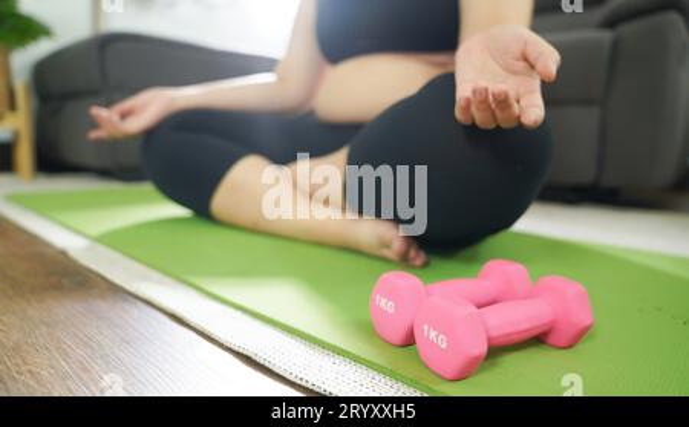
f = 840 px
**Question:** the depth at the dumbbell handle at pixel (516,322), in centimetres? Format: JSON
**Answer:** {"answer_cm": 82.3}

